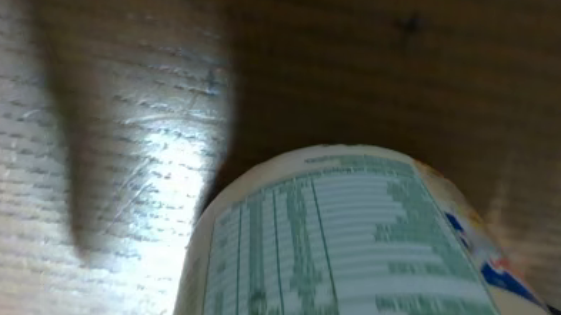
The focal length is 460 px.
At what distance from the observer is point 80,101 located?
3.57 inches

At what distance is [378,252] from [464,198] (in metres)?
0.040

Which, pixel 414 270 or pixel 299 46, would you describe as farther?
pixel 299 46

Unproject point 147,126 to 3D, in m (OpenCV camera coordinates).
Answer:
(-0.027, -0.006, 0.094)

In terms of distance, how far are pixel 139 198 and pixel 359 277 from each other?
0.058 metres

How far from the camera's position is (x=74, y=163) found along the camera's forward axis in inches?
3.81

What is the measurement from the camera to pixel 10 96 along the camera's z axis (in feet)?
0.293

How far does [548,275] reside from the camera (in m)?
0.118

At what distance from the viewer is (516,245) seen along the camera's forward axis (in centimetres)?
11.3

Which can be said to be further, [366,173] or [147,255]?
[147,255]

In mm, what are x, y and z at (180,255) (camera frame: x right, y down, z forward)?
(-24, 24, 110)

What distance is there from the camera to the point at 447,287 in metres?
0.063

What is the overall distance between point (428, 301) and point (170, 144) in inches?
2.34

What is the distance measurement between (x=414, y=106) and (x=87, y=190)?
0.235 ft

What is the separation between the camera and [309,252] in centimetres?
6.9

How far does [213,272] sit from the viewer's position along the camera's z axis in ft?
0.254

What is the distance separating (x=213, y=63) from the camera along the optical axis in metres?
0.089

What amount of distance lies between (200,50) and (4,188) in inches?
2.12

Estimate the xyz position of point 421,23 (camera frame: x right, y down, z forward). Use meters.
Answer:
(0.026, -0.025, 0.087)

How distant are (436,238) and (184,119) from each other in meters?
0.053

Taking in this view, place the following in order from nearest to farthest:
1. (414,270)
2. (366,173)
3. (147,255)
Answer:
(414,270), (366,173), (147,255)

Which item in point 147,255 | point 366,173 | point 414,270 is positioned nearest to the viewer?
point 414,270

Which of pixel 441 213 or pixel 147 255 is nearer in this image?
pixel 441 213
